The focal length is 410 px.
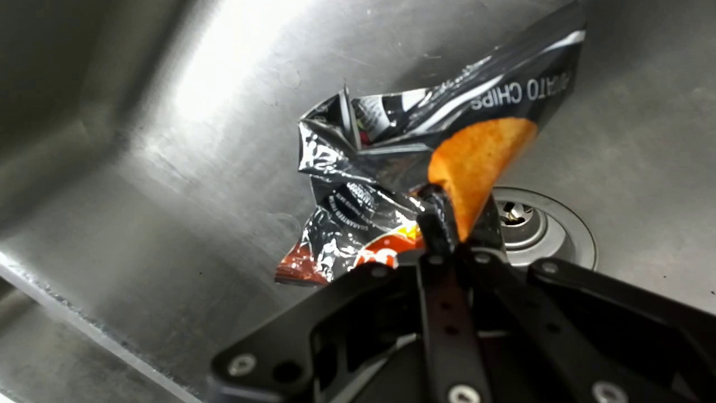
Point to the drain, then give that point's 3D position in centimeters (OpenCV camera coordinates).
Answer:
(547, 241), at (13.6, 3.3, 30.0)

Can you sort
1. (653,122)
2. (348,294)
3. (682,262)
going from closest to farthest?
(348,294) < (653,122) < (682,262)

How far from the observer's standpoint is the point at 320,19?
223 millimetres

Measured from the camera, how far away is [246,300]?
13.29 inches

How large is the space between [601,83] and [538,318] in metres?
0.160

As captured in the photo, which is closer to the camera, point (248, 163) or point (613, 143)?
point (613, 143)

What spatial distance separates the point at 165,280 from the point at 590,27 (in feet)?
1.009

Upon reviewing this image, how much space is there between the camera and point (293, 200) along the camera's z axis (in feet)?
1.034

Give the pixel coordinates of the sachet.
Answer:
(385, 157)

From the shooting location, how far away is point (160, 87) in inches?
10.89

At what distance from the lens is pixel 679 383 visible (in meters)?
0.091

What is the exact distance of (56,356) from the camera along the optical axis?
21.14 inches

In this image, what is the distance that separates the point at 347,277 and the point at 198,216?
25.2cm

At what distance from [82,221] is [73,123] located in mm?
68

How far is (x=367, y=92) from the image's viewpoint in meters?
0.242

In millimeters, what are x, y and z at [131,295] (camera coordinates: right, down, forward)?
(-159, 68, 281)

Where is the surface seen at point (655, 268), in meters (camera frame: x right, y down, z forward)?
(0.184, 0.045, 0.256)

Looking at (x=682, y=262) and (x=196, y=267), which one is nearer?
(x=682, y=262)

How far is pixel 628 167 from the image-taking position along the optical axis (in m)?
0.222
